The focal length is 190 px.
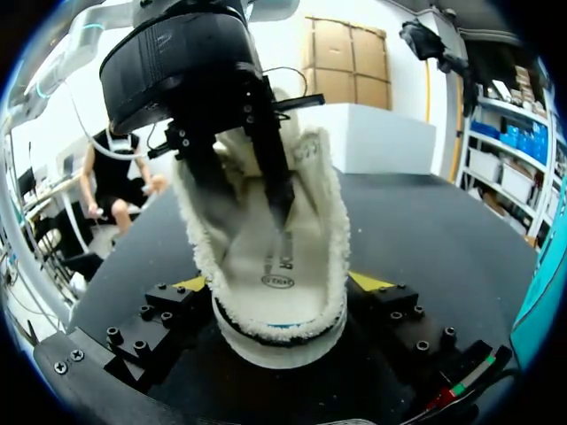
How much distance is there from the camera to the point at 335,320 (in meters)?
0.070

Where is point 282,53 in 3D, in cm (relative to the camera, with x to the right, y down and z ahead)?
(-0.7, -125.5, 112.4)

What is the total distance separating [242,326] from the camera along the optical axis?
66mm

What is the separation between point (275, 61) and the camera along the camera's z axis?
45.49 inches

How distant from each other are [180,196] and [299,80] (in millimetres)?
1558

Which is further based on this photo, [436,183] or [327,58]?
[327,58]

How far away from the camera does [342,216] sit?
0.095 meters

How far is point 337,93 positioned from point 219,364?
1.577 meters

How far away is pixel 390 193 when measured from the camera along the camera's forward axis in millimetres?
276

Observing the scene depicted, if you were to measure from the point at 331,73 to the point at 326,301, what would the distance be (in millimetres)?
1569

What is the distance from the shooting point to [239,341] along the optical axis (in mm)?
66

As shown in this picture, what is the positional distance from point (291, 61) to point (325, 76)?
309mm

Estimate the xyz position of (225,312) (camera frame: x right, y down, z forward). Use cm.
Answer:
(-2.6, 4.7, 7.3)

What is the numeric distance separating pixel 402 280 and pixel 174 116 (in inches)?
7.91

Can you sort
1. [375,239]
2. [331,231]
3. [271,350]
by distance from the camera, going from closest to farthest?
[271,350]
[331,231]
[375,239]

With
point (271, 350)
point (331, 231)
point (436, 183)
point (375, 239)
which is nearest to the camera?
point (271, 350)

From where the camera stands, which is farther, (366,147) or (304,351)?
(366,147)

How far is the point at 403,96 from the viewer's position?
1.132m

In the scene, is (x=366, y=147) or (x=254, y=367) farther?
(x=366, y=147)

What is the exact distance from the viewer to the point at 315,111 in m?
0.477

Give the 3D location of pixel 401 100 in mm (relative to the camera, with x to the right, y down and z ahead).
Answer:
(1016, -934, 1166)

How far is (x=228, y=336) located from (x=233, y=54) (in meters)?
0.120

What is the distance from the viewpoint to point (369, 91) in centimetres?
122.1
